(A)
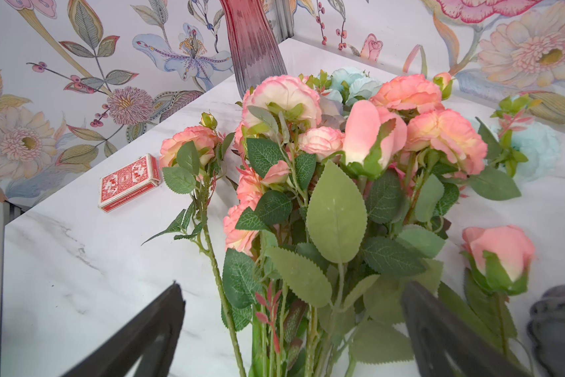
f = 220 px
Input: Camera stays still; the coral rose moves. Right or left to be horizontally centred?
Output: left
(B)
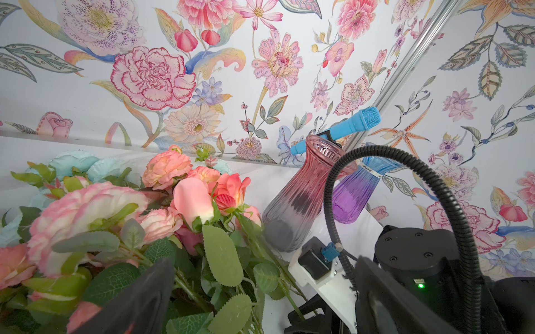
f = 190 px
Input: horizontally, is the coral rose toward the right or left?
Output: left
